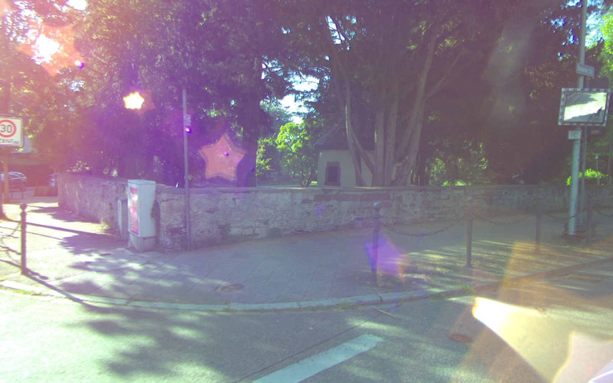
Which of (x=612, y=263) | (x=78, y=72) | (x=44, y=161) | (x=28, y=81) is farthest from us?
(x=44, y=161)

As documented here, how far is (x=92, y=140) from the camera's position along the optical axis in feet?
43.7

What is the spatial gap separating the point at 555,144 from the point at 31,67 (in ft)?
63.0

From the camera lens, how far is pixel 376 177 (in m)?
11.8

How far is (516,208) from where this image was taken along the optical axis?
1369cm

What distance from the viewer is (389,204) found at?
10.5 meters

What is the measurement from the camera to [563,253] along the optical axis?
785 cm

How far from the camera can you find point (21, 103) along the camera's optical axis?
14.0m

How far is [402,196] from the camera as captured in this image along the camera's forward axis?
35.1ft

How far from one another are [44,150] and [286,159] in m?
39.9

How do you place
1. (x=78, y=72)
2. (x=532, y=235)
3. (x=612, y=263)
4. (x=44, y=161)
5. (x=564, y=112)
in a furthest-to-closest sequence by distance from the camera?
1. (x=44, y=161)
2. (x=78, y=72)
3. (x=532, y=235)
4. (x=564, y=112)
5. (x=612, y=263)

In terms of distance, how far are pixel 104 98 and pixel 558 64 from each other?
16974 mm

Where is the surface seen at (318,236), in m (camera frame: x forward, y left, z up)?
(8.52, -0.22, -0.88)

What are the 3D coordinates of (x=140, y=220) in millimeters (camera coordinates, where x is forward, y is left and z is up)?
(7333, 3015, -507)

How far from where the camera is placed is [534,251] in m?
7.83

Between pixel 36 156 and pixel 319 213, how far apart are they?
1180cm

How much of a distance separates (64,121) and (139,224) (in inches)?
364

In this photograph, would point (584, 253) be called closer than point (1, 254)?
No

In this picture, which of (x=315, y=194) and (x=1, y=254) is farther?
(x=315, y=194)

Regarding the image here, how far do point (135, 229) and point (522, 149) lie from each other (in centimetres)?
1877

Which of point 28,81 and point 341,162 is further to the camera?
point 341,162

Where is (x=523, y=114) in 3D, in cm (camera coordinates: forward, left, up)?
(1914, -943, 327)

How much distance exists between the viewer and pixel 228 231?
795 centimetres
